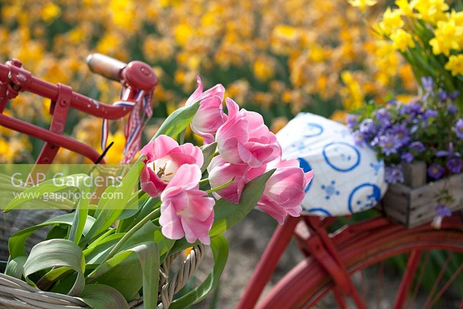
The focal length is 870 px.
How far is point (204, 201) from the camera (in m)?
0.95
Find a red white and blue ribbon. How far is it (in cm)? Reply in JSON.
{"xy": [132, 122], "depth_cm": 129.6}
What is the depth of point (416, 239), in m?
1.44
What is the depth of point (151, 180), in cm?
97.6
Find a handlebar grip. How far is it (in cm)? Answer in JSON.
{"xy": [106, 66], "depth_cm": 133.9}
